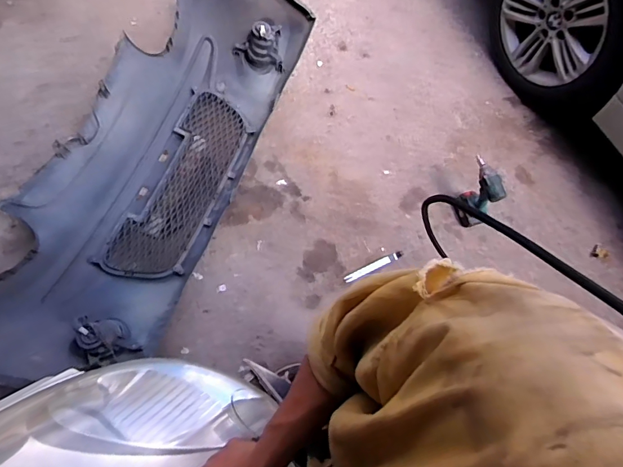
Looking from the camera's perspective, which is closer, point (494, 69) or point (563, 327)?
point (563, 327)

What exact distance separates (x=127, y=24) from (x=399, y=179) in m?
1.475

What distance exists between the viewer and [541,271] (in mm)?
1696

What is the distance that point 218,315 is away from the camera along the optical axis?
155.8cm

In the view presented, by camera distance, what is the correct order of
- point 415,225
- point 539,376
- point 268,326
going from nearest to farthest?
point 539,376
point 268,326
point 415,225

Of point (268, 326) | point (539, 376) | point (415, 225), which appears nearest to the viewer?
point (539, 376)

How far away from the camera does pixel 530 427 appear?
168mm

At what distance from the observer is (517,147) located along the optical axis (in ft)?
6.072

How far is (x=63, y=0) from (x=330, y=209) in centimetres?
166.3

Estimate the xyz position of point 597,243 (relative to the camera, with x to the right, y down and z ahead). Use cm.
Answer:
(110.6, 3.8, 166.2)

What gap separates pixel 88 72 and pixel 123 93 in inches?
13.11

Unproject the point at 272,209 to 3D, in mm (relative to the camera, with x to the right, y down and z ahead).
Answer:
(-155, -97, 1710)

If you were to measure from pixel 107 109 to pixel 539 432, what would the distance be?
1.793 metres

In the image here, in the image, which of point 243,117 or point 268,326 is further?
point 243,117

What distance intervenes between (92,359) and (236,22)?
4.559 feet

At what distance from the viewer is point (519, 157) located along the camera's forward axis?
184.1 cm

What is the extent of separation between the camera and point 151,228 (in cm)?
160.8

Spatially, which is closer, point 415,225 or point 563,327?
point 563,327

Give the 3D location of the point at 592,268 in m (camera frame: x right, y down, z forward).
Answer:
(1.096, 0.137, 1.678)

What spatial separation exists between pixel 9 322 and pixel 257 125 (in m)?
1.114

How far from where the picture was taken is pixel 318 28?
2058 millimetres

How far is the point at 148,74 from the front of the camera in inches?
68.04

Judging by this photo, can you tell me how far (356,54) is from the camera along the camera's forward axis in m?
2.038
